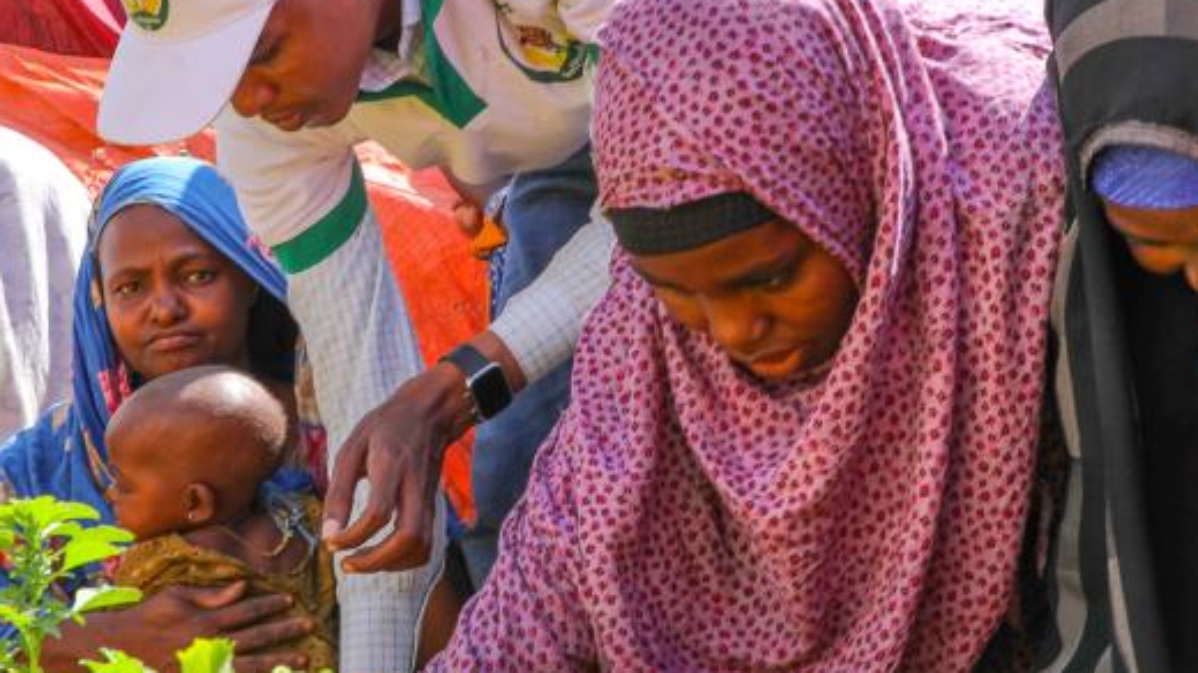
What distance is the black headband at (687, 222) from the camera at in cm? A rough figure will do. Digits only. 283
